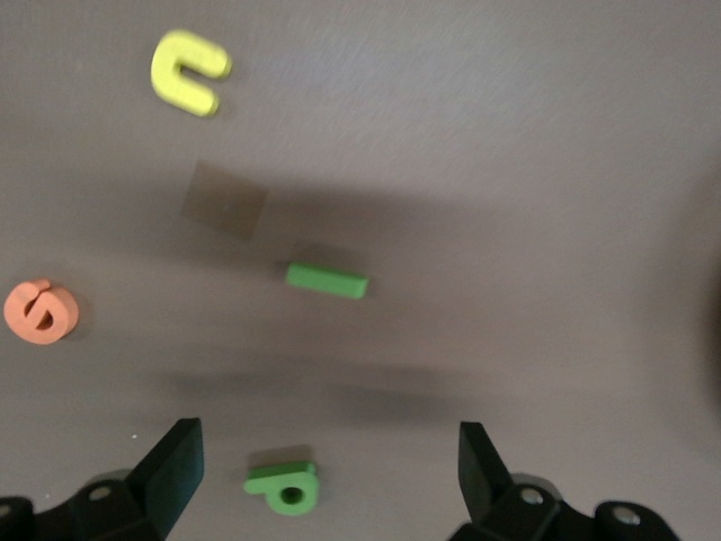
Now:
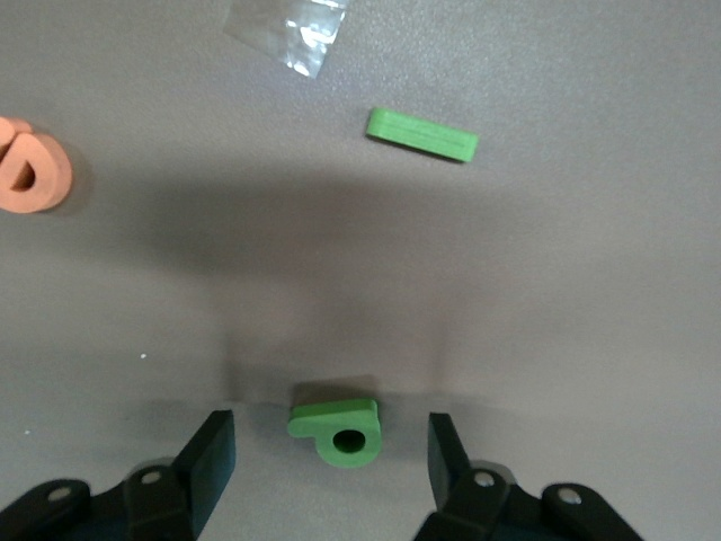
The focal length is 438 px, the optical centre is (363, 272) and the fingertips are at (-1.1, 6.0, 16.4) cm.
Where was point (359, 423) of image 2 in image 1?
[299, 481]
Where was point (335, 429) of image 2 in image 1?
[280, 487]
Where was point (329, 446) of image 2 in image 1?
[277, 500]
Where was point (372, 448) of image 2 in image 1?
[311, 499]
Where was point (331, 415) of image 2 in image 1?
[277, 476]
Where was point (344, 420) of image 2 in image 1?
[287, 480]
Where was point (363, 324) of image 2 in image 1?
[299, 405]
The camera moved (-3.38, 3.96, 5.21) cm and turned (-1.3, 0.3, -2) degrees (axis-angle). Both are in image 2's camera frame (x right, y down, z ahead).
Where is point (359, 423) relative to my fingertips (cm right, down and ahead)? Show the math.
In image 1: (299, 481)
Lens distortion: small
Corrected for the turn = (299, 481) rotated by (1.3, -0.3, 2) degrees = (290, 467)
Parallax in x = 290 - 359 = -69 px
Pixels from centre = 290 - 363 = -73 px
Depth = (focal length · move right - pixels from centre · move ahead) / parallax = (438 · (-3.38) - (-73) · 5.21) / (-69) = (-1480.44 - (-380.33)) / (-69) = -1100.11 / (-69) = 15.9 cm
Right of the camera = (x - centre x) · depth / focal length = (359 - 363) · 15.9 / 438 = -0.1 cm
Down from the camera = (y - centre y) · depth / focal length = (423 - 272) · 15.9 / 438 = 5.5 cm
From the fingertips = (right, down, depth) - fingertips = (-0.1, 5.5, 15.9) - (-1.1, 6.0, 16.4) = (1.0, -0.5, -0.5) cm
Between the fingers? yes
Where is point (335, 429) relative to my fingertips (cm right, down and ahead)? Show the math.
In image 1: (280, 487)
Lens distortion: small
Corrected for the turn = (280, 487) rotated by (1.3, -0.3, 2) degrees = (271, 472)
Parallax in x = 271 - 335 = -64 px
Pixels from centre = 271 - 363 = -92 px
Depth = (focal length · move right - pixels from centre · move ahead) / parallax = (438 · (-3.38) - (-92) · 5.21) / (-64) = (-1480.44 - (-479.32)) / (-64) = -1001.12 / (-64) = 15.6 cm
Right of the camera = (x - centre x) · depth / focal length = (335 - 363) · 15.6 / 438 = -1.0 cm
Down from the camera = (y - centre y) · depth / focal length = (429 - 272) · 15.6 / 438 = 5.6 cm
From the fingertips = (right, down, depth) - fingertips = (-1.0, 5.6, 15.6) - (-1.1, 6.0, 16.4) = (0.1, -0.4, -0.8) cm
Between the fingers? yes
